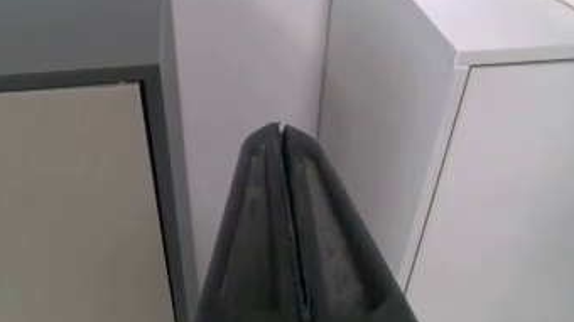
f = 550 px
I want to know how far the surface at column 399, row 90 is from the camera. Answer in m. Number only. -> 0.394
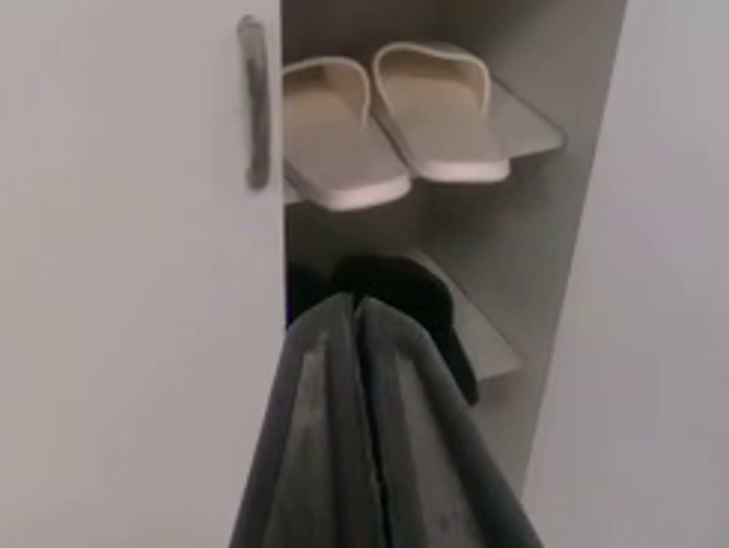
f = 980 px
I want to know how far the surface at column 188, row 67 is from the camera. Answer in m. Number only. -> 0.437
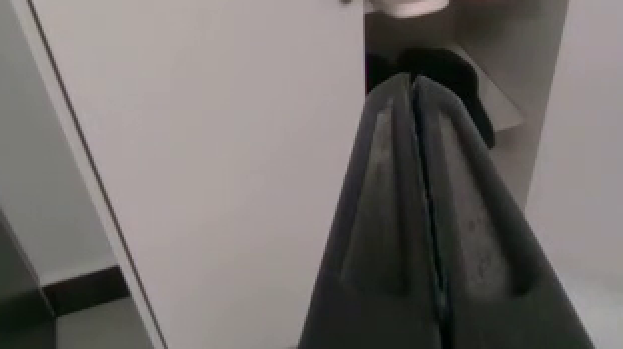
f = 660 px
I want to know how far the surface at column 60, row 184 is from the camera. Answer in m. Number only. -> 0.814
